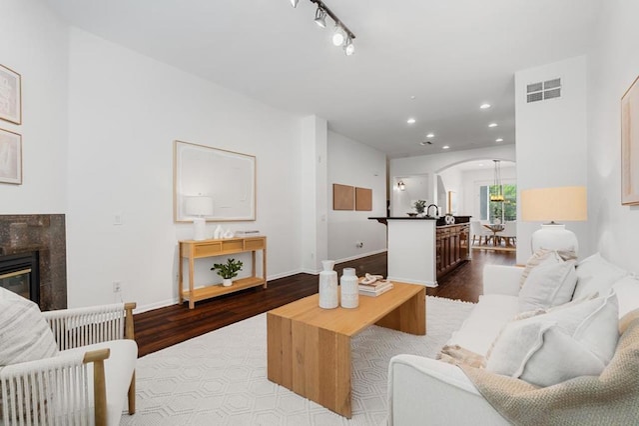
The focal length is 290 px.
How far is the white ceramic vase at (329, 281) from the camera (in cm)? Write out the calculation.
Opposite edges: (328, 259), (328, 309)
Actual span ≈ 33.5 cm
Apparent span = 309 - 259 = 50 px
Distance from the camera = focal length × actual span / apparent span = 290 × 33.5 / 50 = 194.3 cm
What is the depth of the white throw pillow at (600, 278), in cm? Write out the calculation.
Opposite edges: (573, 298), (627, 271)
Actual span ≈ 31.5 cm
Apparent span = √((627 - 573)² + (298 - 271)²) = 60 px
Distance from the camera = focal length × actual span / apparent span = 290 × 31.5 / 60 = 152.2 cm
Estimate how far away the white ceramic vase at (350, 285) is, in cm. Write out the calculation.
Opposite edges: (349, 267), (349, 308)
Actual span ≈ 27.9 cm
Apparent span = 308 - 267 = 41 px
Distance from the camera = focal length × actual span / apparent span = 290 × 27.9 / 41 = 197.3 cm
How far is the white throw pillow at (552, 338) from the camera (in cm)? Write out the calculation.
Opposite edges: (485, 368), (618, 329)
Actual span ≈ 39.3 cm
Apparent span = √((618 - 485)² + (368 - 329)²) = 139 px
Distance from the camera = focal length × actual span / apparent span = 290 × 39.3 / 139 = 82.0 cm
